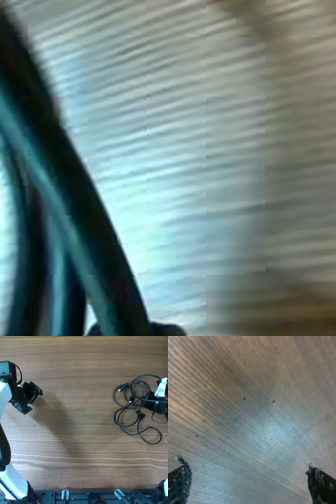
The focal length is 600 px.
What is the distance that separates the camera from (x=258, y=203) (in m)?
0.104

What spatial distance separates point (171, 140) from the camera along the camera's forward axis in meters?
0.111

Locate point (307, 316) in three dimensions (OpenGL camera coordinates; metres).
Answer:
(0.023, -0.024, -0.101)

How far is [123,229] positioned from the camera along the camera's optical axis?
11.5cm

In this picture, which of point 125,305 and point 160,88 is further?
point 160,88

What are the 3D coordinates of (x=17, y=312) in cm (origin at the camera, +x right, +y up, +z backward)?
(-3.0, -2.8, -11.9)

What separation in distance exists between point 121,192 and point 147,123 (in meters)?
0.014

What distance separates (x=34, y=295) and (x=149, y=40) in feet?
0.179

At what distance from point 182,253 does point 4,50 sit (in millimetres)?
53

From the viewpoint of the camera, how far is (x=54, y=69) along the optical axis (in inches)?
4.81

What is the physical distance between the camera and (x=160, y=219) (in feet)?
0.367

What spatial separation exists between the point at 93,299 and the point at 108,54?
0.056 metres

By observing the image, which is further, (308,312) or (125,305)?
(308,312)

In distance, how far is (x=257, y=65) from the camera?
0.104 m

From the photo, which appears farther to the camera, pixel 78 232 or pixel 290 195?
pixel 290 195

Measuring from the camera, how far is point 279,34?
0.102 metres

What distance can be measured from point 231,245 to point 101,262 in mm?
37

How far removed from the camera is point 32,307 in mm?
119

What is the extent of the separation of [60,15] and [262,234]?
6.0 centimetres

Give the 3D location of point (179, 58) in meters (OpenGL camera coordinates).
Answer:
(0.002, 0.020, -0.110)

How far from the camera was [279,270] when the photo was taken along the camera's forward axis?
0.337ft
